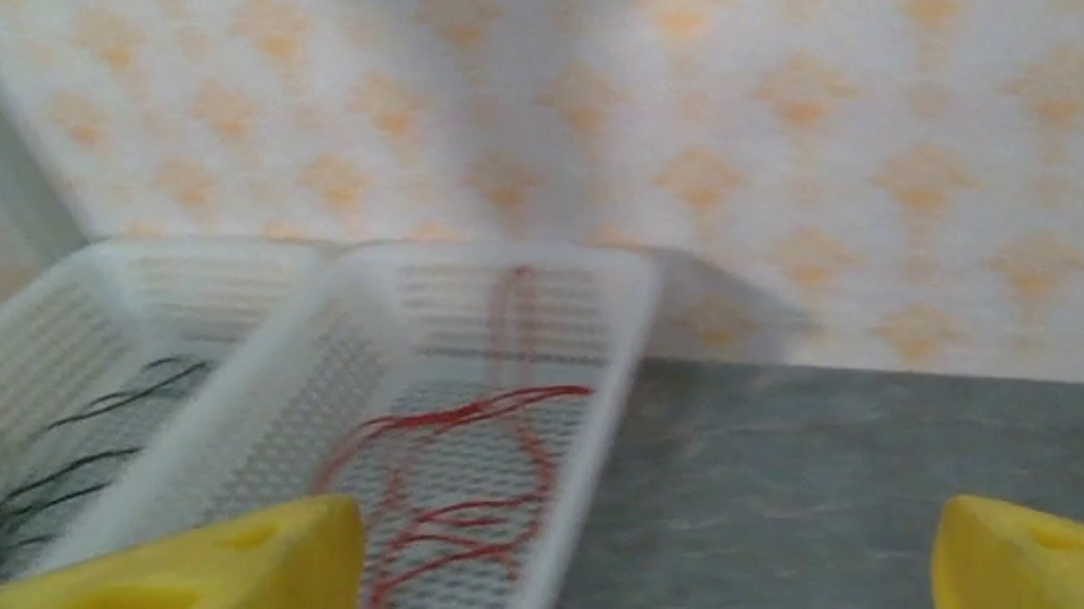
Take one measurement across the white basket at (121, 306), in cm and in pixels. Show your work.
Real size ≈ 11.3 cm
Opposite edges: (67, 259), (138, 372)
Apparent size = √((138 - 67)² + (372 - 259)²) = 133 px
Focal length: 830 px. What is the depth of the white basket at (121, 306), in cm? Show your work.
Distance = focal length · real size / apparent size = 830 · 11.3 / 133 = 70.5 cm
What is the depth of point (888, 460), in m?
0.533
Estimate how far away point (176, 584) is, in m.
0.070
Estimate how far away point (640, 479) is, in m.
0.552
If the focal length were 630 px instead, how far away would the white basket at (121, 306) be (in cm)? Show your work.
Distance = focal length · real size / apparent size = 630 · 11.3 / 133 = 53.5 cm
